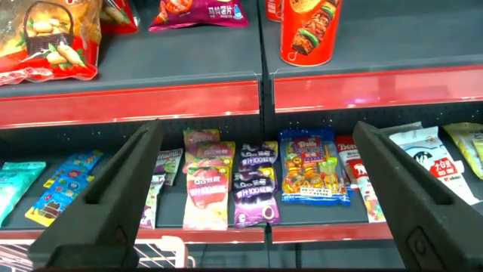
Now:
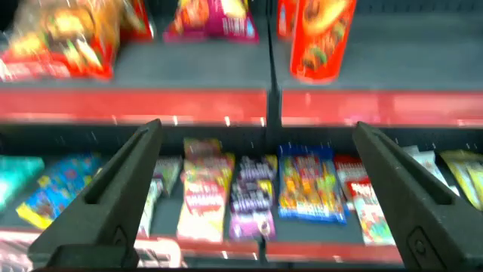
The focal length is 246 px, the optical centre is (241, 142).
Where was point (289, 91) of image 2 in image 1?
[281, 79]
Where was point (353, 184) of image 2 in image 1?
[356, 166]
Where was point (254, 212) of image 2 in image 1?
[258, 199]
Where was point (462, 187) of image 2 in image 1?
[467, 159]
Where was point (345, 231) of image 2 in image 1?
[349, 211]
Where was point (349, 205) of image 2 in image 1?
[352, 186]
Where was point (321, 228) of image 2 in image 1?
[326, 210]
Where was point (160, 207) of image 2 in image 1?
[164, 198]
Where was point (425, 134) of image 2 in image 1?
[429, 109]
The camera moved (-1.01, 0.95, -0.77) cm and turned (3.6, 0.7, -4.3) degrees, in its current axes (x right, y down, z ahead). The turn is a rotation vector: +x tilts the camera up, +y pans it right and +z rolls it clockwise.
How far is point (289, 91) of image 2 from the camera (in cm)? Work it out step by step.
Match in image 1: (281, 79)
Lens distortion: small
Without the rotation = (281, 79) rotated by (-3.6, -0.7, 4.3) degrees = (281, 98)
Parallax in x = 281 − 289 = -8 px, too small to triangulate
Depth by eye ≈ 29.6 cm
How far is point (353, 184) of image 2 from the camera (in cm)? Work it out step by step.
Match in image 1: (356, 166)
Lens distortion: small
Without the rotation = (356, 166) rotated by (-3.6, -0.7, 4.3) degrees = (351, 190)
Parallax in y = 190 − 184 = 6 px, too small to triangulate
Depth by eye ≈ 64.3 cm
